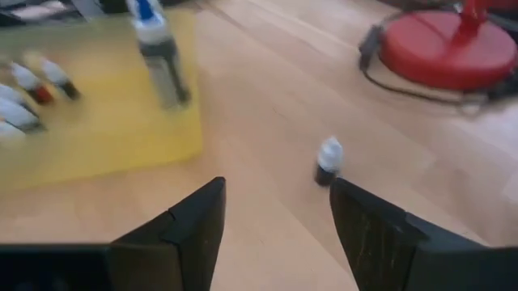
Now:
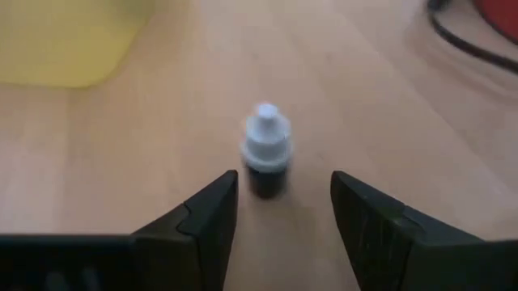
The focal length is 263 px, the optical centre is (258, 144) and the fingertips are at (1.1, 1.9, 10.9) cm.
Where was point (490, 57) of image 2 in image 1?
[410, 93]
